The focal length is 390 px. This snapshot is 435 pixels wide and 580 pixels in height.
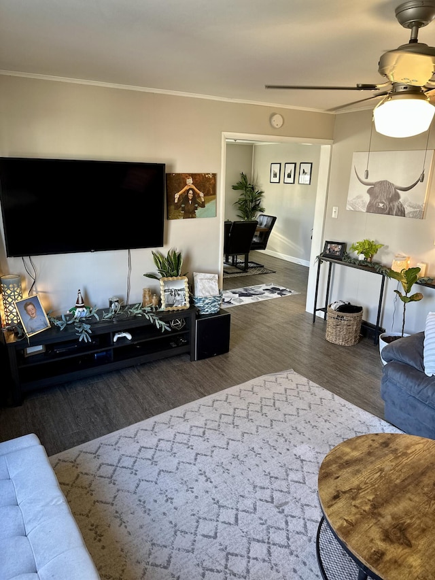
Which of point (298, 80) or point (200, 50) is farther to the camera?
point (298, 80)

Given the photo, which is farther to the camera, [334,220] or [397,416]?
[334,220]

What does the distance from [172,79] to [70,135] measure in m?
0.94

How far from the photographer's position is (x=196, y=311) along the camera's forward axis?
3.75m

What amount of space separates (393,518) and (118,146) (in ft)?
10.6

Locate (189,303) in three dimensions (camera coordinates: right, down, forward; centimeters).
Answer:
(-27, 13, 378)

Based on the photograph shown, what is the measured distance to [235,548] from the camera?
6.24 ft

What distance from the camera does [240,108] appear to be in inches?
155

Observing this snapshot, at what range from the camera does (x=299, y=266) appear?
7848 millimetres

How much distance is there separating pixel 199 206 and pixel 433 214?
224 centimetres

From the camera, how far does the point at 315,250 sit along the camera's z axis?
5035 millimetres

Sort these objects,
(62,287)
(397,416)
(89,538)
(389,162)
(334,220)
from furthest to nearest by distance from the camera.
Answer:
(334,220) > (389,162) > (62,287) > (397,416) > (89,538)

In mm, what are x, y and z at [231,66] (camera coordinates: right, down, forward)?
(94, -1513, 2662)

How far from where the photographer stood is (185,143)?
3736 mm

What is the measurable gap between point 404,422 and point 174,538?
1695mm

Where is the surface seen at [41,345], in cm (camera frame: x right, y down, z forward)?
(-144, 46, 321)

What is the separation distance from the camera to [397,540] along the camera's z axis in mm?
1437

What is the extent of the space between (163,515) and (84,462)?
663 millimetres

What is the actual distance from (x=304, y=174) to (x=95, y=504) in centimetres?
690

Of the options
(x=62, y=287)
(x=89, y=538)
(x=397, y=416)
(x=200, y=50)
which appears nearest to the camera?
(x=89, y=538)

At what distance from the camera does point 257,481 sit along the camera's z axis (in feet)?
7.58

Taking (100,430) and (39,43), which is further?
(100,430)

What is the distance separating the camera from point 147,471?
7.80 feet
